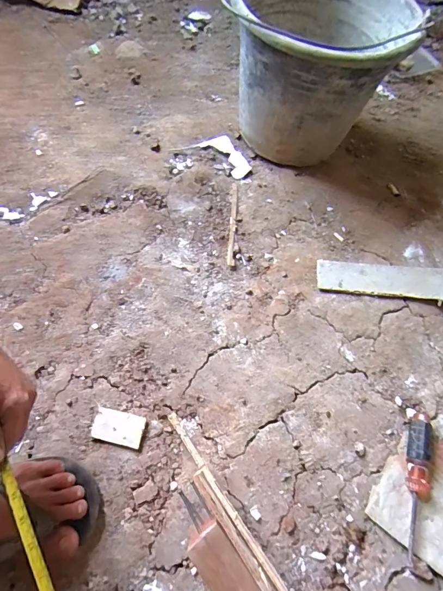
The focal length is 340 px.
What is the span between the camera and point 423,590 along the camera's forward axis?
454 millimetres

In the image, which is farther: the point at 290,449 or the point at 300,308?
the point at 300,308

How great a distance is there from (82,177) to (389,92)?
799mm

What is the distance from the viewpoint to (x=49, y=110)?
785 millimetres

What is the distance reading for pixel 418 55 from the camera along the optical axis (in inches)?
37.98

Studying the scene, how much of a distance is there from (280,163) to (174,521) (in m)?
0.70

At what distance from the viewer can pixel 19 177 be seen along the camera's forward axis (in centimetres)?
70.0

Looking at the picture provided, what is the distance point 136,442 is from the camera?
0.50 metres

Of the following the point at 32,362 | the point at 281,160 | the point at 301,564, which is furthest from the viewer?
the point at 281,160

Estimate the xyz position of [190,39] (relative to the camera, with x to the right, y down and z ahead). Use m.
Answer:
(-0.089, -0.730, 0.983)

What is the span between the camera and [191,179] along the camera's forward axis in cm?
72.6

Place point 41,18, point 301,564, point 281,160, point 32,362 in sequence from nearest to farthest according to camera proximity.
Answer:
1. point 301,564
2. point 32,362
3. point 281,160
4. point 41,18

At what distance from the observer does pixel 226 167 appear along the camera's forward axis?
75.3cm

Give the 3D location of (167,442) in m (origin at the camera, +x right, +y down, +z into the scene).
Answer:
(-0.080, 0.218, 0.511)

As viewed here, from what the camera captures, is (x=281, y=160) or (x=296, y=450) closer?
(x=296, y=450)

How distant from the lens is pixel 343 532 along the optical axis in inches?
18.89

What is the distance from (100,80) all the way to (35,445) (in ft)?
2.72

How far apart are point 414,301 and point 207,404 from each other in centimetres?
40.9

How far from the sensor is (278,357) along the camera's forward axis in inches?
22.49

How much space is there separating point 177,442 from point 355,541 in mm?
280

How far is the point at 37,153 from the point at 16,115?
114mm

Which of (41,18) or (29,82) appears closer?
(29,82)

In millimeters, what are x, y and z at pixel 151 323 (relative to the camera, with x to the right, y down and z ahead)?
(-120, 48, 587)
